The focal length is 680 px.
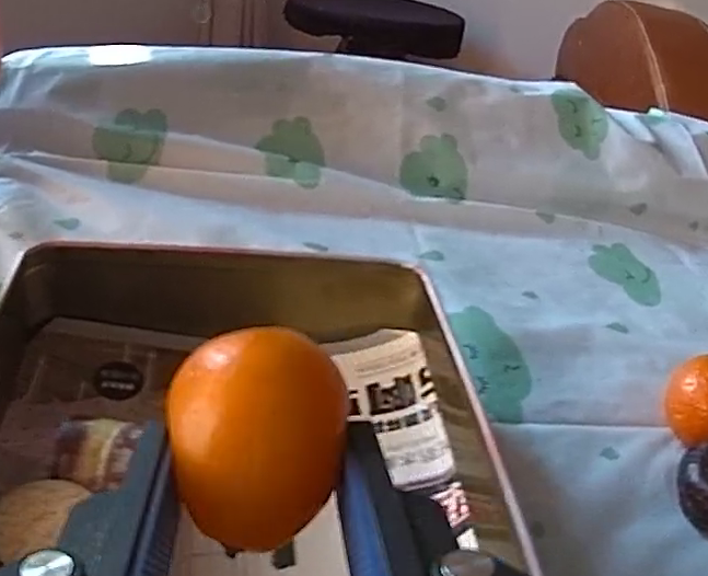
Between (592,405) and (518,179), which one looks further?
(518,179)

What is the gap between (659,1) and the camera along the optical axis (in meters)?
2.184

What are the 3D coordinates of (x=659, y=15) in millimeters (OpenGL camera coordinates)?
(755, 637, -1399)

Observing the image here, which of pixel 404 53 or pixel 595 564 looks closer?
pixel 595 564

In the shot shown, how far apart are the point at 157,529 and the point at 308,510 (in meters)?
0.028

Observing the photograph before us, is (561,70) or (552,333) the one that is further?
(561,70)

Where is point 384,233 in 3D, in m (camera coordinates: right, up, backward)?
(0.017, 0.029, -0.366)

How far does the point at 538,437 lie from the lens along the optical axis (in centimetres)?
24.9

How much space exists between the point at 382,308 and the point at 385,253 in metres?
0.091

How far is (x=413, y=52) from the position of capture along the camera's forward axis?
6.687 ft

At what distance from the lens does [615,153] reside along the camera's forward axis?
0.441m

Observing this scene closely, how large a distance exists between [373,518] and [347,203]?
0.296 metres

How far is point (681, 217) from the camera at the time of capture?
44.0cm

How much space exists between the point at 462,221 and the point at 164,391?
21.7cm

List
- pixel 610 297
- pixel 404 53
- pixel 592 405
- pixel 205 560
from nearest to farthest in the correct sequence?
pixel 205 560, pixel 592 405, pixel 610 297, pixel 404 53

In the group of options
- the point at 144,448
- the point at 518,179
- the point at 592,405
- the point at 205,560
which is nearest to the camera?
the point at 144,448

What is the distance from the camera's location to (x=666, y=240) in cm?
42.7

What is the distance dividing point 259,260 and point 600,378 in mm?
160

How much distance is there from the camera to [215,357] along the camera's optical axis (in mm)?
111

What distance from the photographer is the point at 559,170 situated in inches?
17.04

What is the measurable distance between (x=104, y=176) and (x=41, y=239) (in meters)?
0.070

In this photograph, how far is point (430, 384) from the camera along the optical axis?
24.0cm

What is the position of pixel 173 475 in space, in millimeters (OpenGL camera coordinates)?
(-29, -31, -105)
